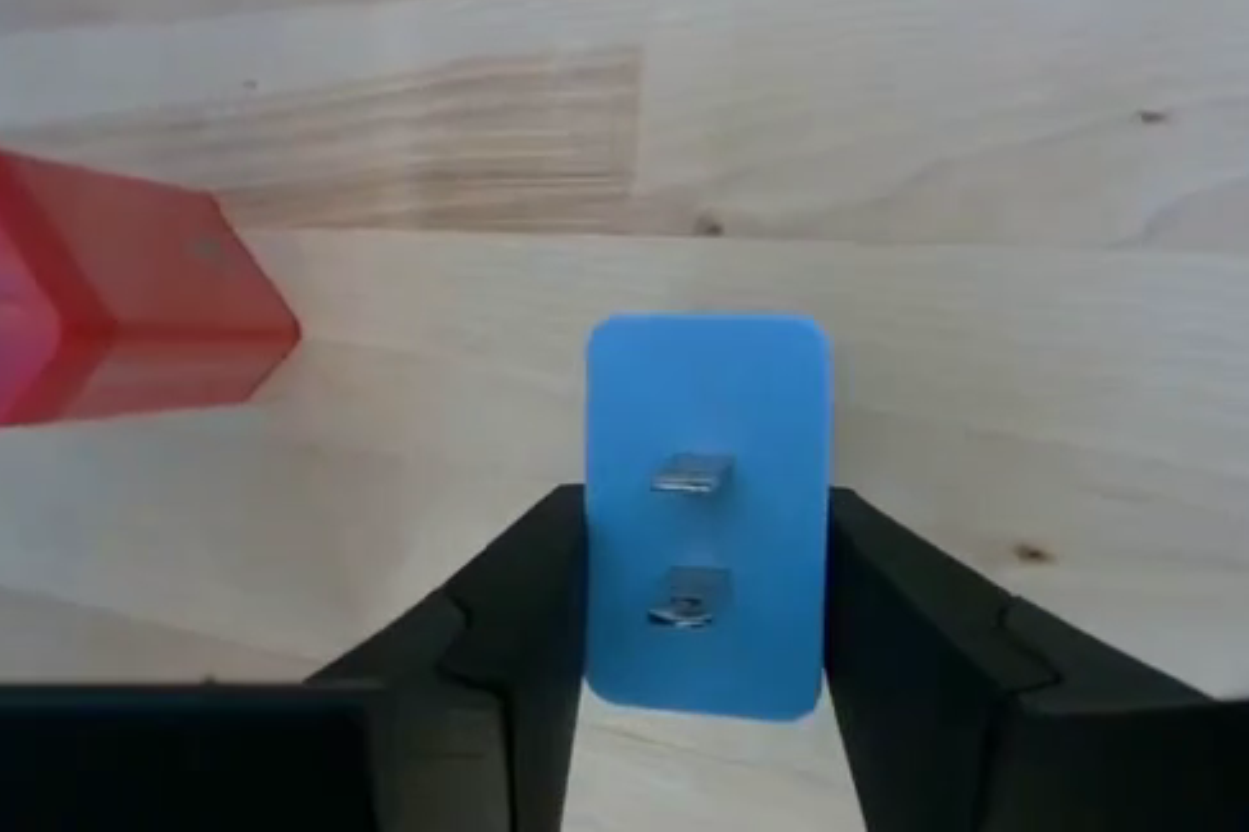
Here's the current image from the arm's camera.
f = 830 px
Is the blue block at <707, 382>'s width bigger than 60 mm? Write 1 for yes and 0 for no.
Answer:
0
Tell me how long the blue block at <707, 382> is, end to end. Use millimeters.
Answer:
45 mm
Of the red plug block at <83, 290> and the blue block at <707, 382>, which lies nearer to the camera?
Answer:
the blue block
